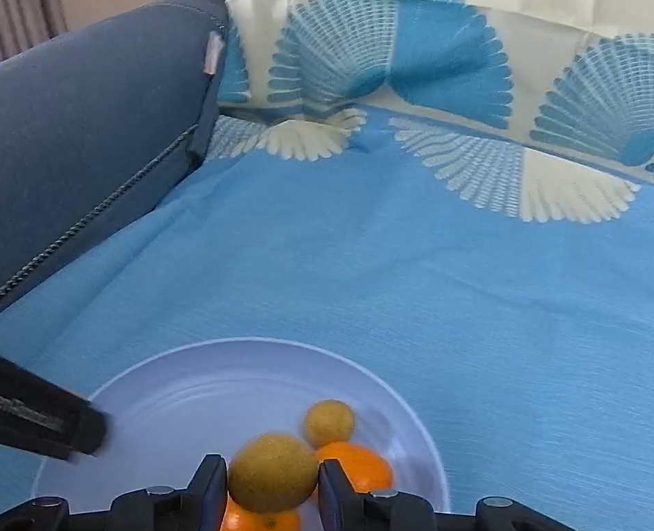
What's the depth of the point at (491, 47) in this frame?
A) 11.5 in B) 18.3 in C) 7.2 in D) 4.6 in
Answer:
B
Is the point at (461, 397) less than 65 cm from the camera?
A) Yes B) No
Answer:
A
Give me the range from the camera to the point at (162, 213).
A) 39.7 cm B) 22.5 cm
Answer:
A
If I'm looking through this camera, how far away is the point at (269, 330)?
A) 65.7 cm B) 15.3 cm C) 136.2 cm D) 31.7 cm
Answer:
D
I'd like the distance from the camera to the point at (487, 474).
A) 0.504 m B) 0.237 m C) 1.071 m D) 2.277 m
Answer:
B
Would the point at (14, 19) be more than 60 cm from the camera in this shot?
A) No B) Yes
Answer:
B
